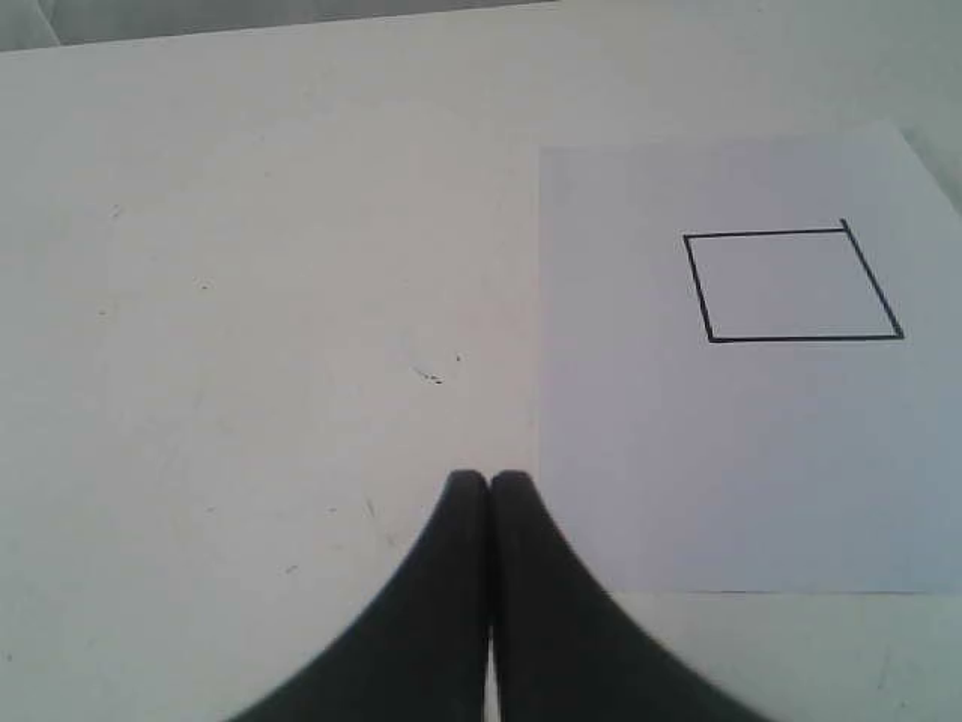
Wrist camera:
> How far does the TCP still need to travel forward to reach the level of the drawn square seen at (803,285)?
23.7 cm
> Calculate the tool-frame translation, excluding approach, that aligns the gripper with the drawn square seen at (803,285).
15.3 cm right, then 3.3 cm down
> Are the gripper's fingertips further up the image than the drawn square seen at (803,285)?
no
